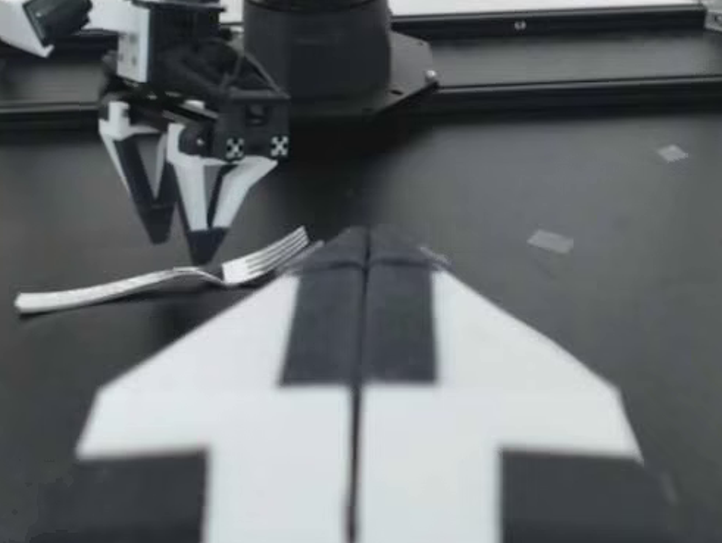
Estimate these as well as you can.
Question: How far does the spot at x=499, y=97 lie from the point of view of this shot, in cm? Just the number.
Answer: 82.8

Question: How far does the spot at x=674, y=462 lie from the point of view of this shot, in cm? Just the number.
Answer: 47.5

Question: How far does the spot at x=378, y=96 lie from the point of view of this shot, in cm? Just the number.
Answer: 80.3

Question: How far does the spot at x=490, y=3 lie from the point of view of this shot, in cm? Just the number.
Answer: 110.1

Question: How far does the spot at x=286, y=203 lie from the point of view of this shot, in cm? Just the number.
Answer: 70.8

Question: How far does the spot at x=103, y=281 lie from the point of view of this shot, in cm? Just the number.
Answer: 62.9

